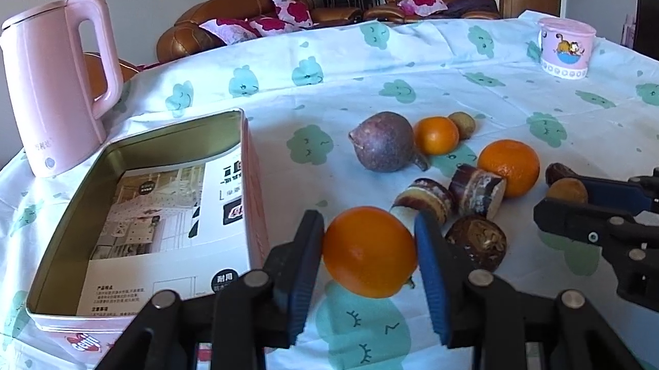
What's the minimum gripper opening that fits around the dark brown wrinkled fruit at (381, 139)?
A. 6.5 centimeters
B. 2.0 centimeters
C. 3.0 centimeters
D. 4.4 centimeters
D
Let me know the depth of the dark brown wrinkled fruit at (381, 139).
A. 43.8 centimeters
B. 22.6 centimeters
B
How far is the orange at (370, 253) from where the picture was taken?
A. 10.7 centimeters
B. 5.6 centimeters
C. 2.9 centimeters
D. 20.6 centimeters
A
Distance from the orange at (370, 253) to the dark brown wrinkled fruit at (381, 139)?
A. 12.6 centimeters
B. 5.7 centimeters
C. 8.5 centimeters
A
